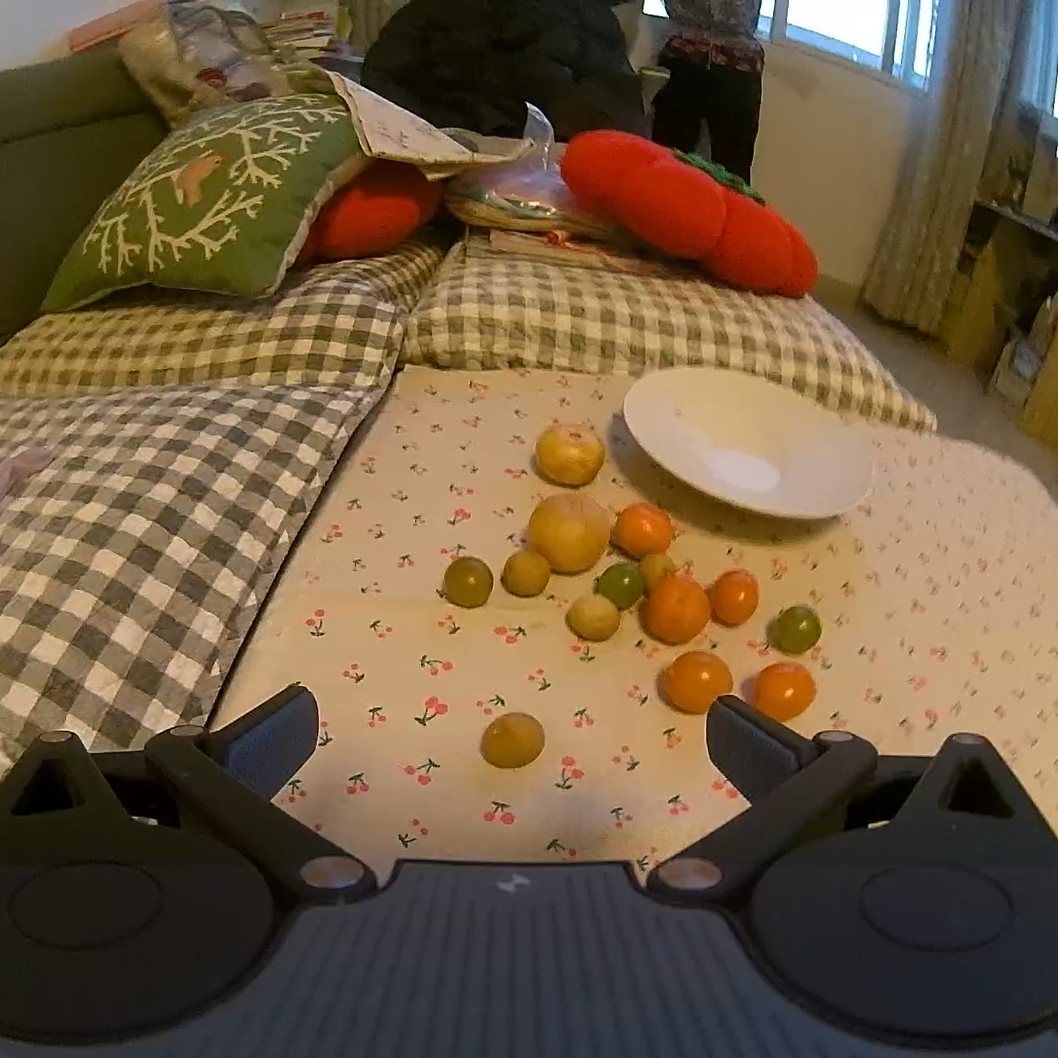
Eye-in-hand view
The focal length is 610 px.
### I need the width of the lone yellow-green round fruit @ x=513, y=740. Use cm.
3.0 cm.

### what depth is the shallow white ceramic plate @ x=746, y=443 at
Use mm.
500 mm.

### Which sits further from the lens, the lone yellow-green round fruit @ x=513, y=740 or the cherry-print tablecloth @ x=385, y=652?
The cherry-print tablecloth.

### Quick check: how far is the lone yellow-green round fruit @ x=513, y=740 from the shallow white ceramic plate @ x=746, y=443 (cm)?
35.6 cm.

